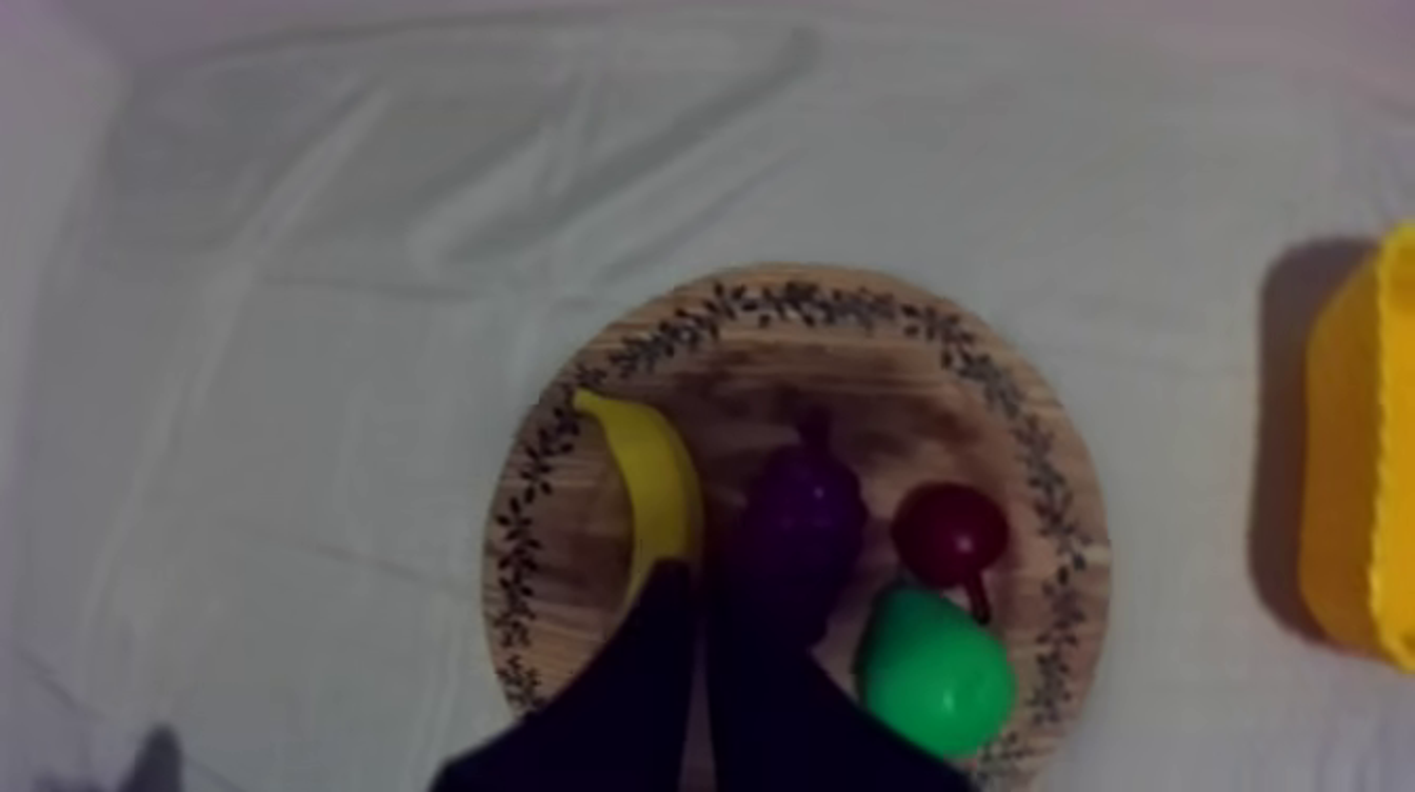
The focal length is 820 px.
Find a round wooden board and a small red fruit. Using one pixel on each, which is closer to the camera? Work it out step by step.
Round wooden board: at (769, 340), depth ≈ 40.2 cm
Small red fruit: at (950, 521), depth ≈ 33.6 cm
Compare the depths: 33.6 < 40.2
Answer: small red fruit
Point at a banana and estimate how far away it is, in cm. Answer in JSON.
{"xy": [645, 443], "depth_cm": 37.4}
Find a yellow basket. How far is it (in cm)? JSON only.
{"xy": [1359, 510], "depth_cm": 26.6}
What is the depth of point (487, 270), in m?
0.44
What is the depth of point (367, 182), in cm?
46.8
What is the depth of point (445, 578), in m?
0.41
